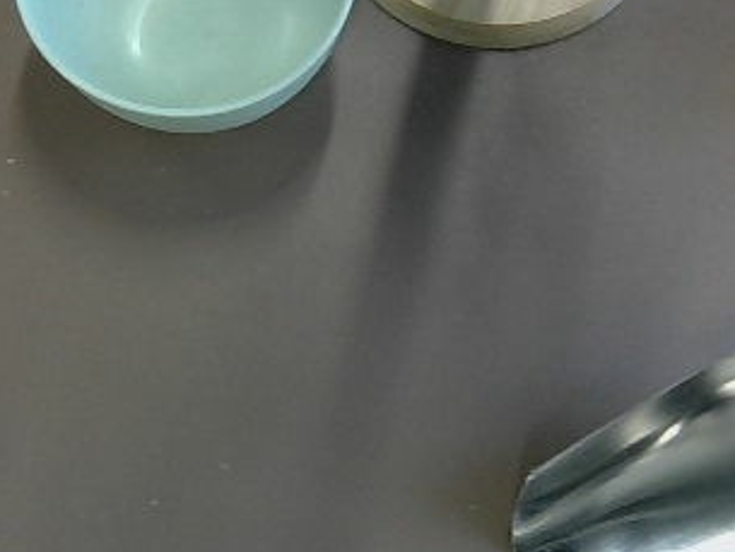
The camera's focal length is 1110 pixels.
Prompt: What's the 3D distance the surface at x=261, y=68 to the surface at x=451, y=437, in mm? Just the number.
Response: 173

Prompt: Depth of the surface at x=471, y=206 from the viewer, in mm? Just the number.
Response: 472

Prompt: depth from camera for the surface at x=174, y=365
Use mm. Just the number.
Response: 448

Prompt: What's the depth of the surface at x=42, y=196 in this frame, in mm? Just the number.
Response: 470

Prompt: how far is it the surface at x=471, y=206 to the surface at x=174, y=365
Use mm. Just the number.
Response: 140

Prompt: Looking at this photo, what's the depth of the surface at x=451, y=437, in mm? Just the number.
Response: 440

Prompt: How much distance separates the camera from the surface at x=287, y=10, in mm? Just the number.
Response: 478

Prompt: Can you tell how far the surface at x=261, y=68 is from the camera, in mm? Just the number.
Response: 473

